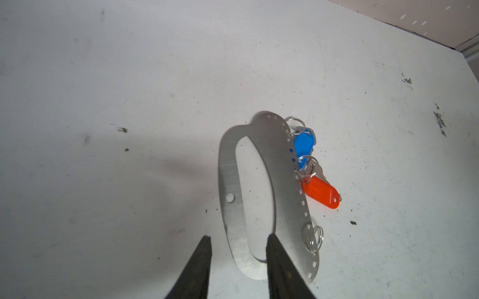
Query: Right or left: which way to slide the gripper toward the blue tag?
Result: Going by the photo, right.
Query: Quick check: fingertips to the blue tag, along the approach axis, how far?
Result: 4.3 inches more.
